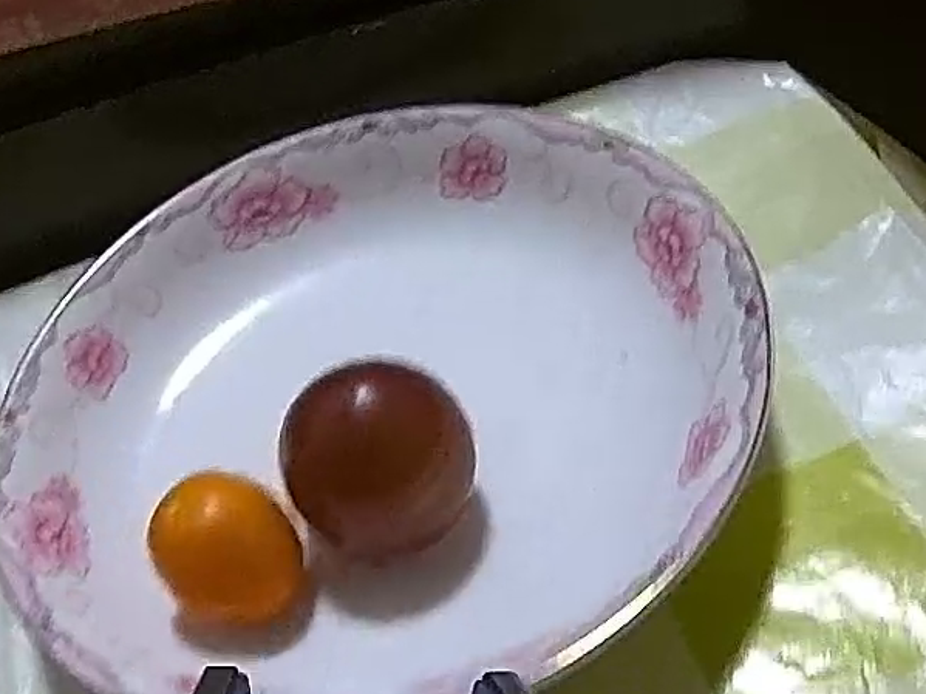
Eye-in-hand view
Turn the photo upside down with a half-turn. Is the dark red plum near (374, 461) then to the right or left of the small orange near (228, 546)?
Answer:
left
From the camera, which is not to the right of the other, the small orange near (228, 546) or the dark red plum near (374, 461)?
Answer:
the small orange
